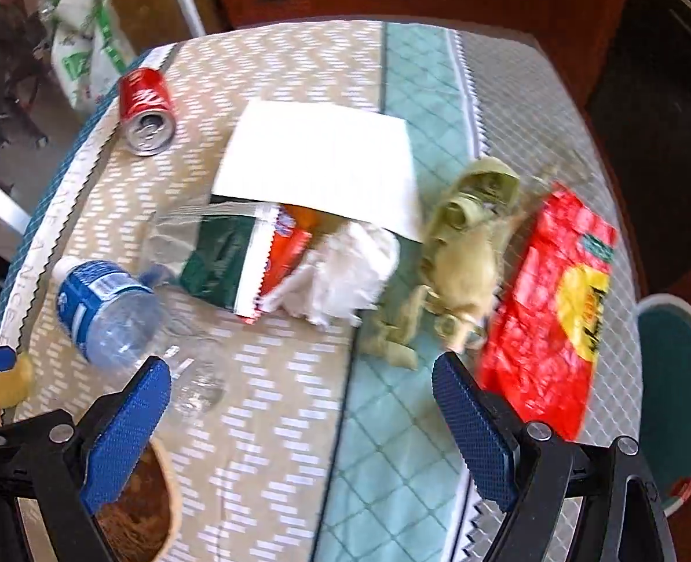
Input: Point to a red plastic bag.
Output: (545, 307)
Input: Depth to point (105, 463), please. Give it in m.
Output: Approximately 0.061 m.
